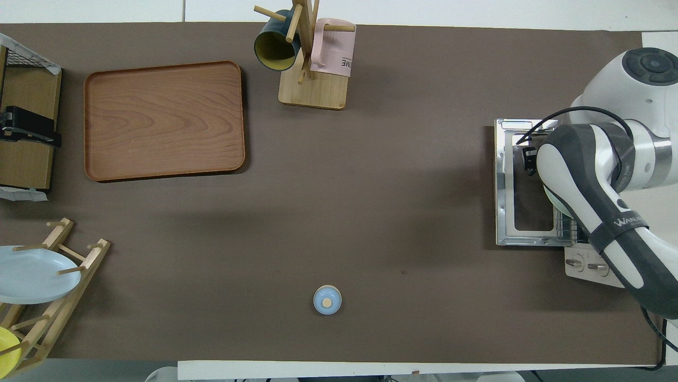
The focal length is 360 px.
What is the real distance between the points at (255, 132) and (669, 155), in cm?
74.5
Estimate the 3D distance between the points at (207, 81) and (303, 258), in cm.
48.0
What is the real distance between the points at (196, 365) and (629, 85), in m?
0.934
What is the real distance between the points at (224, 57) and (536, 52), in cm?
75.6
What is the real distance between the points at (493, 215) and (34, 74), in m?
1.124
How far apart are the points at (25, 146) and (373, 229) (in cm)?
83.2
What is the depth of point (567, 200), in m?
0.473
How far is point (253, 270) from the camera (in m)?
0.838
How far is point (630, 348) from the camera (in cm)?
81.9
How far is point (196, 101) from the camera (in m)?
0.862
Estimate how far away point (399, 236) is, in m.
0.844
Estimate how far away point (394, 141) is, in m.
0.863
